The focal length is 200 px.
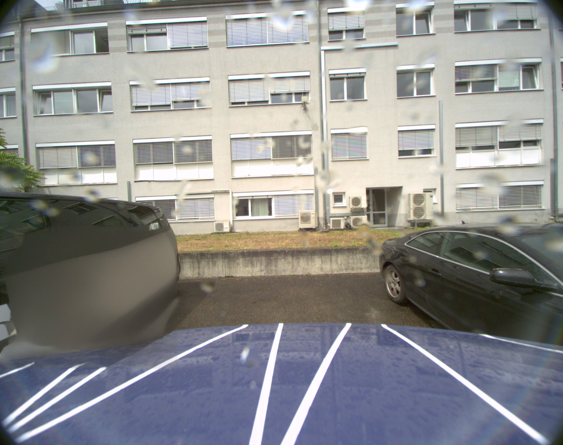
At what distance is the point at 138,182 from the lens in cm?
1080

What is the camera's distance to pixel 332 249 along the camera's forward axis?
19.2 ft

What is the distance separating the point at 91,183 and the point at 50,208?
2353 millimetres

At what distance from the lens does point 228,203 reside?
34.5 ft

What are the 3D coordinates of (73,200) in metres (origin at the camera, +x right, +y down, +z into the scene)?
(-11.18, -1.17, 10.74)

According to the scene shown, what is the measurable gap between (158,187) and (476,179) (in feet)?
53.6

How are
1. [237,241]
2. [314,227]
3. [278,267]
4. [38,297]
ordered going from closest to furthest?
[38,297], [278,267], [237,241], [314,227]

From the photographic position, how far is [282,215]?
10631mm

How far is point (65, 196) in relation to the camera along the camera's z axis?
35.2ft

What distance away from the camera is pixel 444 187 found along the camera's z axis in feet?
33.0

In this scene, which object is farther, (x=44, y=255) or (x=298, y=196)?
(x=298, y=196)

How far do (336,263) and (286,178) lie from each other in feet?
21.1

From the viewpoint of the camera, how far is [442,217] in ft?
33.5

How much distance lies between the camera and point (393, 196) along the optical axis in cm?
1128

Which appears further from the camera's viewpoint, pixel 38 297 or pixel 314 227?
pixel 314 227

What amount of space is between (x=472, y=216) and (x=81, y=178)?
67.8 ft

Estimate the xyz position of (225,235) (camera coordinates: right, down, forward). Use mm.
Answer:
(-2837, 672, 10073)

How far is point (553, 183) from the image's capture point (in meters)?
10.0

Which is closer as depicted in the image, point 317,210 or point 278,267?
point 278,267

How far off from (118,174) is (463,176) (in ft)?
58.6

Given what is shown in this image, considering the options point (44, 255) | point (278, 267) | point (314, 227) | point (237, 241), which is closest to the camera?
point (44, 255)

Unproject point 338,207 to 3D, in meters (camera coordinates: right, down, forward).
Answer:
(3.00, -0.78, 10.54)

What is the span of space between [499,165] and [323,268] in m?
12.1
